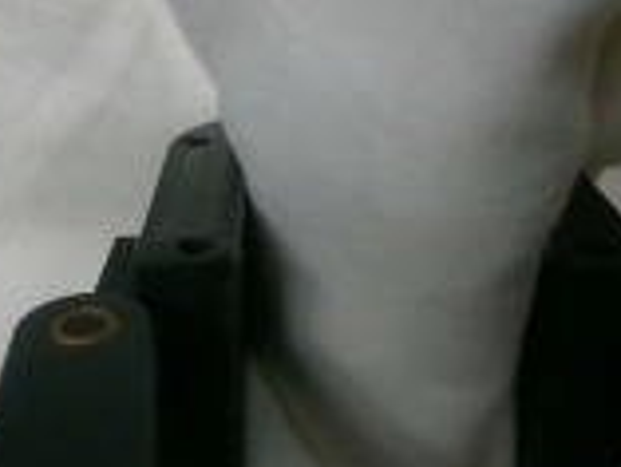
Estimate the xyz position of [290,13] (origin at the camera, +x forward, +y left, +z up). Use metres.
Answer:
(0.074, 0.002, 0.019)

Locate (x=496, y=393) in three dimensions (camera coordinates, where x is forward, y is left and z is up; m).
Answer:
(0.083, -0.017, -0.015)

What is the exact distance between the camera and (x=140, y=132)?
0.103m

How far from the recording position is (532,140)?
2.71 inches

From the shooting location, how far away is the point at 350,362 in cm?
8.3

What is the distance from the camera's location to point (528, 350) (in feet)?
0.270

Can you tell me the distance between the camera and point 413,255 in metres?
0.076

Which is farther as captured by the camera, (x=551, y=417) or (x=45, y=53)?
(x=45, y=53)

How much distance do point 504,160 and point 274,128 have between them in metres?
0.022

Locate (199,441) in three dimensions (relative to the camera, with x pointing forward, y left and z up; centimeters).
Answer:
(7.8, 1.0, -1.8)

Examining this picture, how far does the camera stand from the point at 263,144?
82mm

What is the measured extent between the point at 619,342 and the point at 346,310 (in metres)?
0.024

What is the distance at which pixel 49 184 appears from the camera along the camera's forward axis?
0.105 m

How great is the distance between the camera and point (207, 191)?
8.3cm

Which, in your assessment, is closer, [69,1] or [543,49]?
[543,49]

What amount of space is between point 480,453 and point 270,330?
0.076ft

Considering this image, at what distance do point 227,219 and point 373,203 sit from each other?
13 mm

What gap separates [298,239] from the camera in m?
0.083

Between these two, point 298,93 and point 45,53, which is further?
point 45,53
